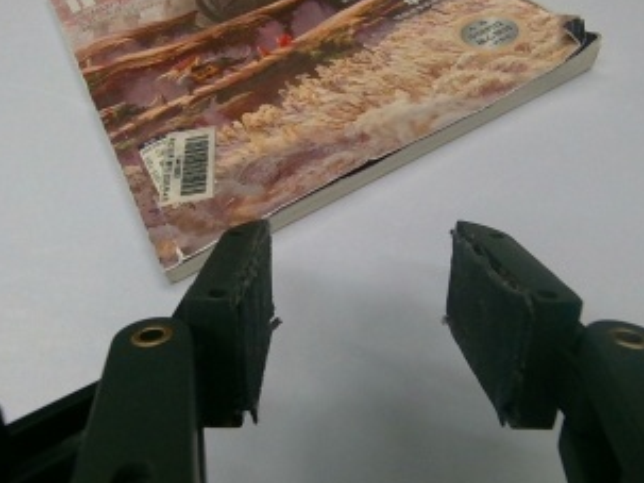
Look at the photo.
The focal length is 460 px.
> Can you tell me which is farther away, pixel [247, 269] or pixel [574, 118]?
pixel [574, 118]
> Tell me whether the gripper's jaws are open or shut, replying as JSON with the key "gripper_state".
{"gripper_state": "open"}
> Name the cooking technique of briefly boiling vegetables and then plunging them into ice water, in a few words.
Blanching and shocking
> Could you estimate how far pixel [145, 177] is from the camera? Measure in centimeters.
16.9
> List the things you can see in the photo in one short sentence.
A paperback book or magazine with stickers on its cover, a white surface, and two dark gripper fingers are in view.
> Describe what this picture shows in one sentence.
A robot gripper's dark jaws are held over a white surface, with a worn, colourfully illustrated paperback lying just beyond them.
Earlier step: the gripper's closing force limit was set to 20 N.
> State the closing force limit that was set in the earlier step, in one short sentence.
The closing force limit was set to 20 N.
> Between pixel [290, 11] and the magazine located at [322, 84], which is at greater depth?
pixel [290, 11]
